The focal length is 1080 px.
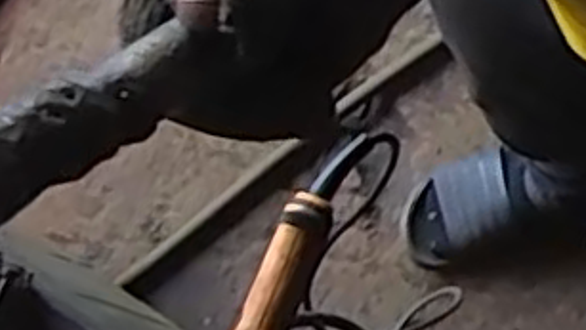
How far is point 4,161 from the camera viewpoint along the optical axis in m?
0.222

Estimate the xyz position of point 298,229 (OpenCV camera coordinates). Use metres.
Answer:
(0.004, 0.039, 0.650)

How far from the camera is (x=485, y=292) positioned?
1178 millimetres

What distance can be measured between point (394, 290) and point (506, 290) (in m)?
0.126

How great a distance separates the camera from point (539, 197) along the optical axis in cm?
110.3

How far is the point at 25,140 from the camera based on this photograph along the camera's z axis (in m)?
0.226

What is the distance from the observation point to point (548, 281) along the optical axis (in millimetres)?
1174

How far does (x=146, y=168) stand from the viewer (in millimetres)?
1251

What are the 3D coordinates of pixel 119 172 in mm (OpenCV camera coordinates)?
(-191, 9, 1242)

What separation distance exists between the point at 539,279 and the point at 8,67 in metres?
0.657

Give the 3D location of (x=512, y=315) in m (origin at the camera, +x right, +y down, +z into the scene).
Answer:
(0.241, 0.166, 1.169)

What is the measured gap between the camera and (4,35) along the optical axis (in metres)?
1.311

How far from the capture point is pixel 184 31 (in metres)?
0.277

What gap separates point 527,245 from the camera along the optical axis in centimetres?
115.5
